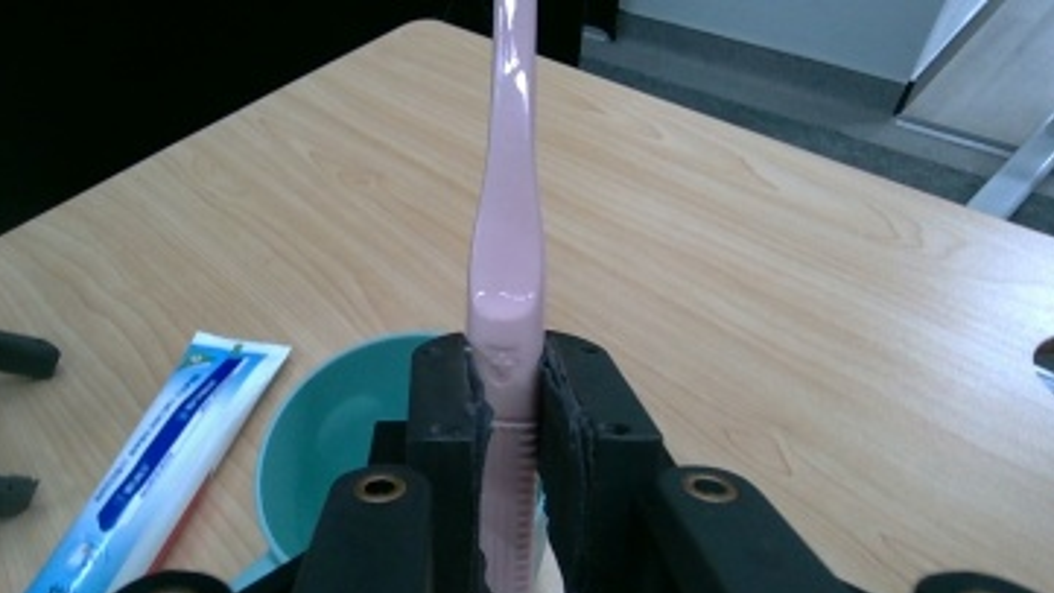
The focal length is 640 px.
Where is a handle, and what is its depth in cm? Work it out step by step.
Pixel: (512, 220)
Edge pixels: (468, 350), (541, 350)
Size in pixels = 541 - 468 = 73 px
Physical size: about 1.1 cm
Depth = focal length * physical size / size in pixels = 640 * 1.1 / 73 = 9.6 cm
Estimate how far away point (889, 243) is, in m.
0.34
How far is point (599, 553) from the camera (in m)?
0.08
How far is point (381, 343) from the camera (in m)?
0.21
